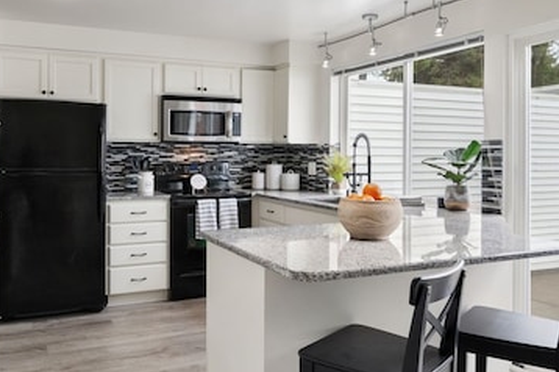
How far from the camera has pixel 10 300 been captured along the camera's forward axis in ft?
13.1

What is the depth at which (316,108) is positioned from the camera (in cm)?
526

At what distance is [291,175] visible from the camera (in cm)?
544

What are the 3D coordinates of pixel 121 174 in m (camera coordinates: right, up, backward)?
(-1.50, 0.11, -5.00)

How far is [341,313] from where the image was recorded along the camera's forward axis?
6.78 feet

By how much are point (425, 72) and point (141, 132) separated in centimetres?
251

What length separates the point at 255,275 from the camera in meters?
1.98

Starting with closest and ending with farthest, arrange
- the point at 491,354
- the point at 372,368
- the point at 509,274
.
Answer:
the point at 372,368 → the point at 491,354 → the point at 509,274

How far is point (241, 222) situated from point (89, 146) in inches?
61.7

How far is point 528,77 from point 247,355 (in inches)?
93.0

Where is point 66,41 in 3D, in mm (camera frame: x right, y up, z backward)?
(-1842, 1247, -4519)

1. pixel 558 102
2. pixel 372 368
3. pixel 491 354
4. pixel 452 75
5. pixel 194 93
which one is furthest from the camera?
pixel 194 93

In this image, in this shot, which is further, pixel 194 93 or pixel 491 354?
pixel 194 93

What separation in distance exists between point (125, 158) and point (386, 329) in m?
3.49

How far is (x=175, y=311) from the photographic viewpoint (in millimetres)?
4416

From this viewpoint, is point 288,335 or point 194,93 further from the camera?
point 194,93

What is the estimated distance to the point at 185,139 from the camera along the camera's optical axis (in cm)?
492

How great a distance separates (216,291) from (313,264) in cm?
76

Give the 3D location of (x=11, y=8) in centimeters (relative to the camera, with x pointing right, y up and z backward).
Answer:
(-205, 136, -398)

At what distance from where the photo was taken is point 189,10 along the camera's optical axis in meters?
4.03

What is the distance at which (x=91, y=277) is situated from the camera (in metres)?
4.29

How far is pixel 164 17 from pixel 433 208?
101 inches
